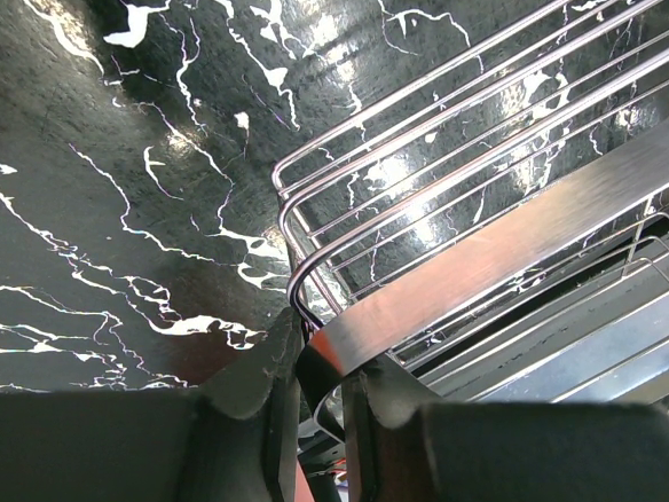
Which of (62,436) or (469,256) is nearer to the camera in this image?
(62,436)

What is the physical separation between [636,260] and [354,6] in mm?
346

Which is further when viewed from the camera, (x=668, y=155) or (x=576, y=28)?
(x=576, y=28)

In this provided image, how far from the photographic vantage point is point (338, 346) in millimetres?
100

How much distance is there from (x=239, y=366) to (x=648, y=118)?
0.284 meters

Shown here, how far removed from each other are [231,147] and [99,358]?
0.459 ft

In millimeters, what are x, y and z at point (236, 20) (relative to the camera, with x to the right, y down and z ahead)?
(-32, -76, 148)

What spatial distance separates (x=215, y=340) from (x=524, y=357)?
0.321 m

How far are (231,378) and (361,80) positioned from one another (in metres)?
0.136

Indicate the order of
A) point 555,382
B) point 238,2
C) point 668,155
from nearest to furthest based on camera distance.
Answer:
point 668,155 < point 238,2 < point 555,382

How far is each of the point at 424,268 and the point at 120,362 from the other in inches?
8.04

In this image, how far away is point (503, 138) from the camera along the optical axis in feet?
0.755

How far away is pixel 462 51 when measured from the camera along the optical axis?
18.6 cm

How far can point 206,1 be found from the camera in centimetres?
14.1

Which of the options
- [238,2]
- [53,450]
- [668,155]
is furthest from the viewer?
[238,2]

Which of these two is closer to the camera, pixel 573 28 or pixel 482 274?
pixel 482 274

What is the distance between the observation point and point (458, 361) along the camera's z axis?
0.397 meters

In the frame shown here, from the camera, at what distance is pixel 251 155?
0.605 ft

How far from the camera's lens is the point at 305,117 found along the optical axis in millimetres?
181

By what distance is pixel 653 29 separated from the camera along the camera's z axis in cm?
21.7

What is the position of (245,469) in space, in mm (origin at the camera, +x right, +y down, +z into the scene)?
(-10, 26, 52)

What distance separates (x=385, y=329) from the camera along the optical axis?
97mm

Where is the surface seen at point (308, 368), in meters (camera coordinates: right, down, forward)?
(-0.006, 0.028, 0.105)
